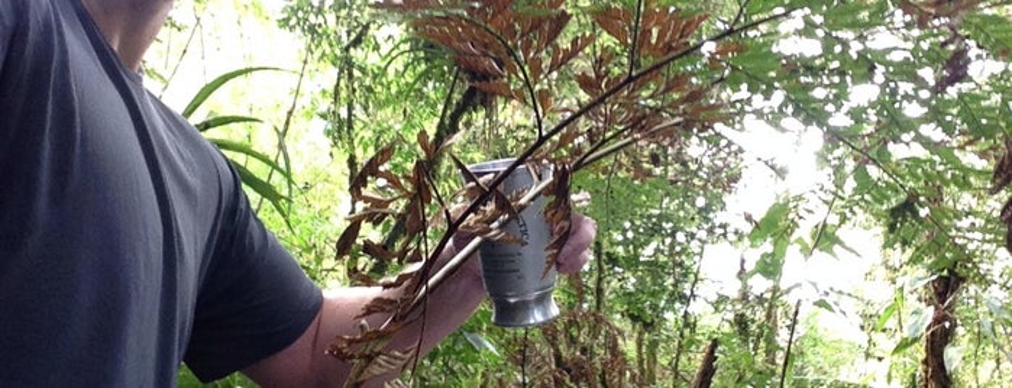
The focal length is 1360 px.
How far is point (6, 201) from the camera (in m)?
1.26
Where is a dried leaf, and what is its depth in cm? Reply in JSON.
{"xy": [558, 214], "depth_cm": 125.2}
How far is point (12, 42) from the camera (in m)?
1.26
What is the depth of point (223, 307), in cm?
180.6
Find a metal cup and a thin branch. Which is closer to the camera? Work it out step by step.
Metal cup: at (521, 259), depth ≈ 145.5 cm
Thin branch: at (545, 139), depth ≈ 125.5 cm
Depths: 125.5 < 145.5
Closer to the camera: thin branch
